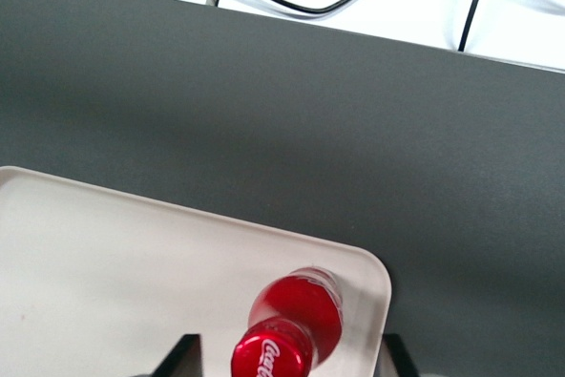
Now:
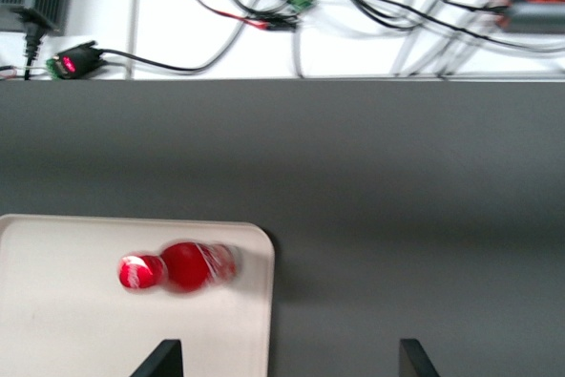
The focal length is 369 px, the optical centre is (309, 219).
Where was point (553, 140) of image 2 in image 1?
out of view
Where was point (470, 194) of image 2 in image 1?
out of view
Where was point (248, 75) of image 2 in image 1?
[387, 35]
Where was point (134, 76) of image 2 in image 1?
[218, 4]
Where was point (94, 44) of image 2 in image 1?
out of view
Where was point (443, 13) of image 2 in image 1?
out of view
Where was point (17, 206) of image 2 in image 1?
[25, 156]
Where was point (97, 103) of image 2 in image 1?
[165, 32]
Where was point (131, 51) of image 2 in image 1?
out of view
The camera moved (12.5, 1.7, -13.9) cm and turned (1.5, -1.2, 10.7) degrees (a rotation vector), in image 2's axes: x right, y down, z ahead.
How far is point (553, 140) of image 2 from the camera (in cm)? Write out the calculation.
Match in image 1: out of view, so can't triangulate
Estimated depth ≈ 42.2 cm
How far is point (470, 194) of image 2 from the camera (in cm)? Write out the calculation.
Match in image 1: out of view, so can't triangulate
Estimated depth ≈ 42.5 cm
